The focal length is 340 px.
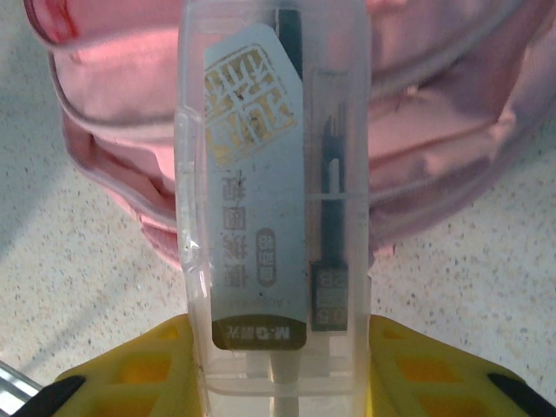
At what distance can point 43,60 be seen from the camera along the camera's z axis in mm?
320

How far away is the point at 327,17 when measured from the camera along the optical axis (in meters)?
0.076

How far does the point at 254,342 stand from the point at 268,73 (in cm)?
5.9

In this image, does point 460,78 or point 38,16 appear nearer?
point 460,78

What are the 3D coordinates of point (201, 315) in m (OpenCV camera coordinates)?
(-0.018, 0.024, 0.079)

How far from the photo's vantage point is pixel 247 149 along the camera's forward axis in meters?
0.074

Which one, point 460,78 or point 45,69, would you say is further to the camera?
point 45,69

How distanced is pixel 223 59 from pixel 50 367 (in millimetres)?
359

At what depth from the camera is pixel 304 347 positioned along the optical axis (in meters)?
0.076

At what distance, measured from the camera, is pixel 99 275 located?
0.294m

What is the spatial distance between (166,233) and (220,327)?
0.435ft

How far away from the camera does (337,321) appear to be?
0.254 feet

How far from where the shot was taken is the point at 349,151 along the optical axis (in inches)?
3.08

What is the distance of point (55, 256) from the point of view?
1.024 feet

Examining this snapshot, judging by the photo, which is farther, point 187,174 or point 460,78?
point 460,78

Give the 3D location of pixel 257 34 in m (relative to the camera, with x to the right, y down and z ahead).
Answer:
(-0.005, -0.039, 0.074)

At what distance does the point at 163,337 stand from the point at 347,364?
4.3 centimetres
